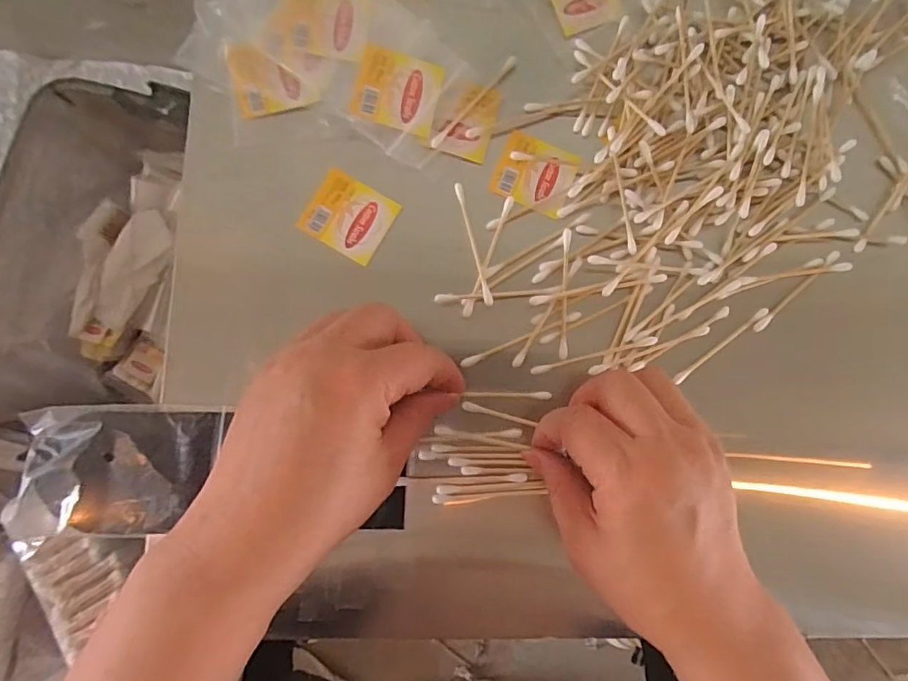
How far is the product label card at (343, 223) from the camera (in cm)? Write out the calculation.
Edge pixels: (313, 195), (384, 237)
Physical span ≈ 4.6 cm
Span in the image = √((384 − 313)² + (237 − 195)²) = 82 px
Focal length ≈ 530 px
Distance = focal length × physical span ÷ span in the image = 530 × 4.6 ÷ 82 = 29.7 cm
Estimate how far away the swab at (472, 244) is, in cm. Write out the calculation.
Edge pixels: (459, 183), (488, 305)
Physical span ≈ 6.9 cm
Span in the image = √((488 − 459)² + (305 − 183)²) = 125 px
Distance = focal length × physical span ÷ span in the image = 530 × 6.9 ÷ 125 = 29.3 cm
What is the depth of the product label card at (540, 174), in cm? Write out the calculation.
Edge pixels: (498, 159), (567, 190)
Physical span ≈ 4.3 cm
Span in the image = √((567 − 498)² + (190 − 159)²) = 76 px
Distance = focal length × physical span ÷ span in the image = 530 × 4.3 ÷ 76 = 30.0 cm
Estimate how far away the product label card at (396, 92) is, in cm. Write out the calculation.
Edge pixels: (355, 78), (436, 105)
Physical span ≈ 4.6 cm
Span in the image = √((436 − 355)² + (105 − 78)²) = 85 px
Distance = focal length × physical span ÷ span in the image = 530 × 4.6 ÷ 85 = 28.7 cm
